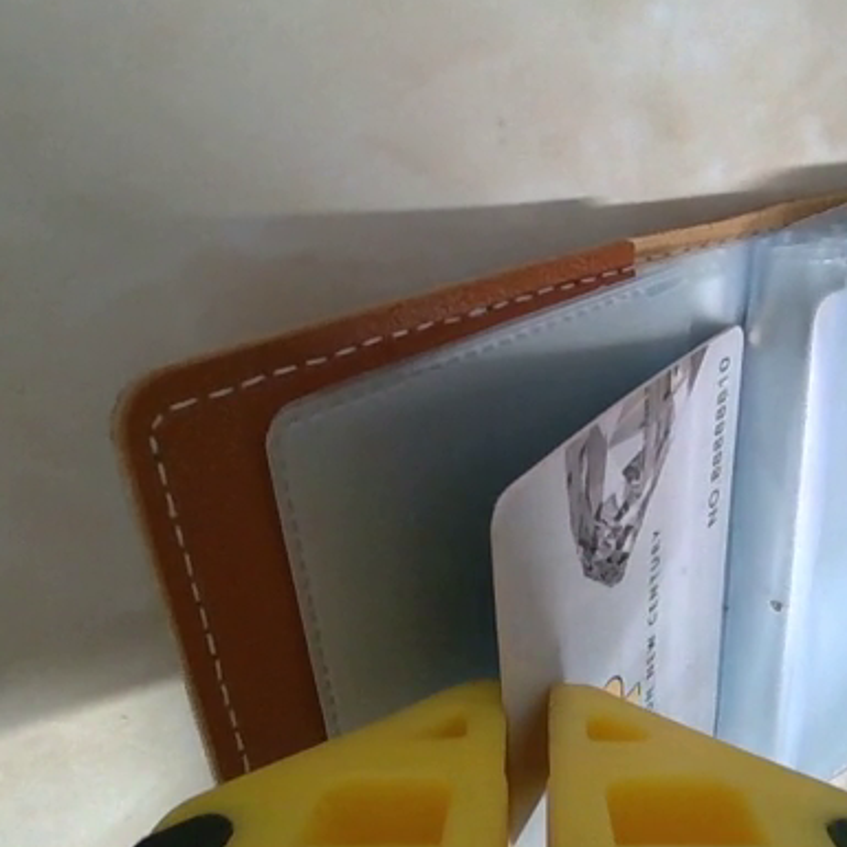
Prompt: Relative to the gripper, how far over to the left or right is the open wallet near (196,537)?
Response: 35 millimetres left

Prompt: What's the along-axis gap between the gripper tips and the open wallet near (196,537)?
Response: roughly 6 millimetres

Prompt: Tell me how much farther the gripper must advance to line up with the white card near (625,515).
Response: roughly 17 millimetres

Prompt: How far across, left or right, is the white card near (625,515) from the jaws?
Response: 11 millimetres right

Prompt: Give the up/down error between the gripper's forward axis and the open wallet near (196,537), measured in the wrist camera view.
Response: 21 millimetres up

